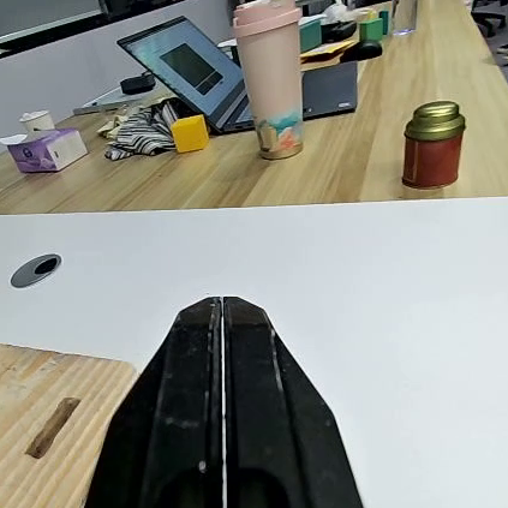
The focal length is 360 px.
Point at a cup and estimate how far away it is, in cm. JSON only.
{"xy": [266, 29], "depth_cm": 42.1}
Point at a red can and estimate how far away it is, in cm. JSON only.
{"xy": [434, 131], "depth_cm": 33.7}
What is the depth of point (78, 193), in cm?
59.6
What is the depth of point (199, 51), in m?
0.769
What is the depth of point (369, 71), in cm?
70.4
